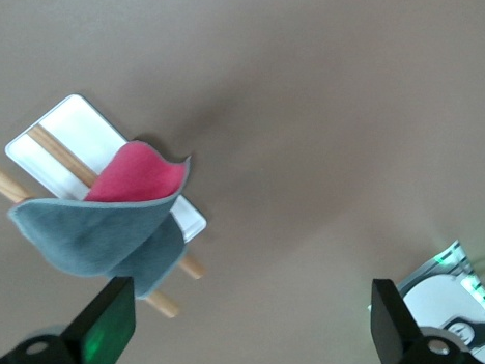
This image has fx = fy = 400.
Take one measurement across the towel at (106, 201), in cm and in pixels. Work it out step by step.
Real size ≈ 15.5 cm
Opposite edges: (81, 275), (128, 142)
Size in pixels = √((128 - 81)² + (275 - 142)²) = 141 px
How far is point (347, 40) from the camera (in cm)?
53.7
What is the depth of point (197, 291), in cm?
58.9
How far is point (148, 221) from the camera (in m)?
0.406
